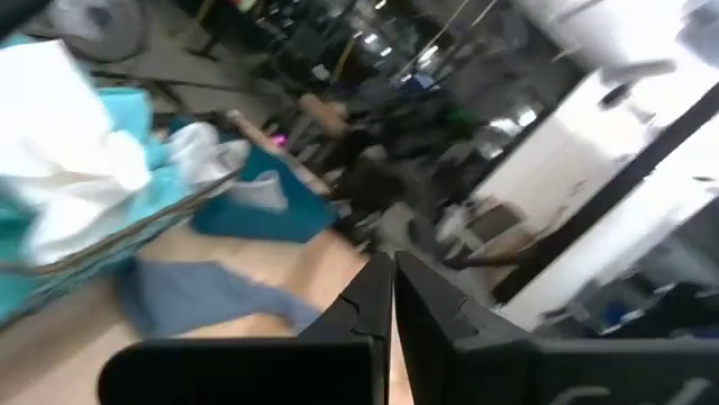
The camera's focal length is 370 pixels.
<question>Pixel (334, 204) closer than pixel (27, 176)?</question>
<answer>No</answer>
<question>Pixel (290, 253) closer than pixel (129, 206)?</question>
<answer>No</answer>
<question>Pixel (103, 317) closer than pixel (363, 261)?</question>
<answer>Yes</answer>
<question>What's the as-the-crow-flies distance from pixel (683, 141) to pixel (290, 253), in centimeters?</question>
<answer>75.4 centimeters</answer>
